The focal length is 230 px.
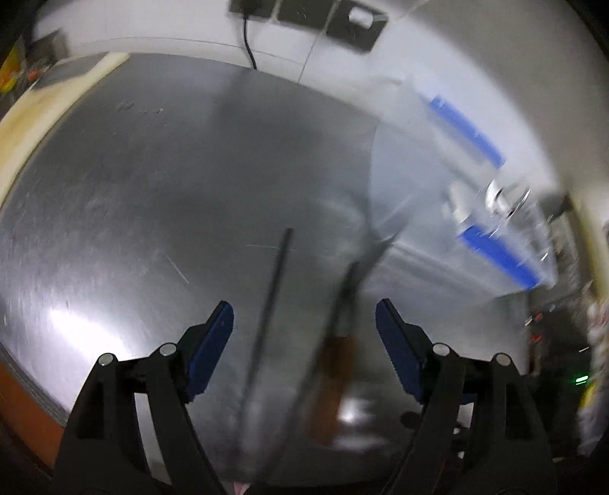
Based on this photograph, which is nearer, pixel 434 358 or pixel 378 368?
pixel 434 358

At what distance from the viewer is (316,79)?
1.243ft

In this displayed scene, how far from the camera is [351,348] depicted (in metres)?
0.228

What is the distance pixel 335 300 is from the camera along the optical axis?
0.804 ft

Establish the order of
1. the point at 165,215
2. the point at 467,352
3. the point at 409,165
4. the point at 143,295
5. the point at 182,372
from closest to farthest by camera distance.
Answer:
the point at 182,372 → the point at 143,295 → the point at 165,215 → the point at 467,352 → the point at 409,165

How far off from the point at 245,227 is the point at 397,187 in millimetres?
248

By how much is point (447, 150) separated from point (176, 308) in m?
0.588

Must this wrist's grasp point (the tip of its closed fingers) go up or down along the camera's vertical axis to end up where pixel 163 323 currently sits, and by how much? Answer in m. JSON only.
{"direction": "down", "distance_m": 0.039}

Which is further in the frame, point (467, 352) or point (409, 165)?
point (409, 165)

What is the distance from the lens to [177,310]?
191 millimetres

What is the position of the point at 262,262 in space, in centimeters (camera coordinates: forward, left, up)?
(23.7, 4.4, -1.7)

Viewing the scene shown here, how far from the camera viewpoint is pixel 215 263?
220 millimetres

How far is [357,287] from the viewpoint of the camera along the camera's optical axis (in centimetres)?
25.9

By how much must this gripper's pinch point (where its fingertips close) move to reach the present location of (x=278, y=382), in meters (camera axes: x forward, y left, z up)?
(0.063, 0.025, -0.096)

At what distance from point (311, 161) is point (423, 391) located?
304mm

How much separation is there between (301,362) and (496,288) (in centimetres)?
42.1

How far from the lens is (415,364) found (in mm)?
70

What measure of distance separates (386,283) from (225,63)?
519mm

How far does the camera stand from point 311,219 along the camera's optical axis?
0.902 feet

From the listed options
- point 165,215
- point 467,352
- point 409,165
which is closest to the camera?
point 165,215

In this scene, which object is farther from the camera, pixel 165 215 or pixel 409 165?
pixel 409 165

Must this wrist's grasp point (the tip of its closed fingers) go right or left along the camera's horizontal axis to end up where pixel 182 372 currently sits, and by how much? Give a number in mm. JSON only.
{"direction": "left", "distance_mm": 42}

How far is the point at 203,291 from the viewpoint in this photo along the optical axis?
0.206 metres

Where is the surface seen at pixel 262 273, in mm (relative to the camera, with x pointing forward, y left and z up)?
(233, 43, -29)

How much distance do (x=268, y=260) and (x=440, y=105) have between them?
426 millimetres

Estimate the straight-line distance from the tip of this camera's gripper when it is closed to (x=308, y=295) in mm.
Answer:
110

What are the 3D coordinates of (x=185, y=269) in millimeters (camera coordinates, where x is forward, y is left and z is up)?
(208, 117, -24)
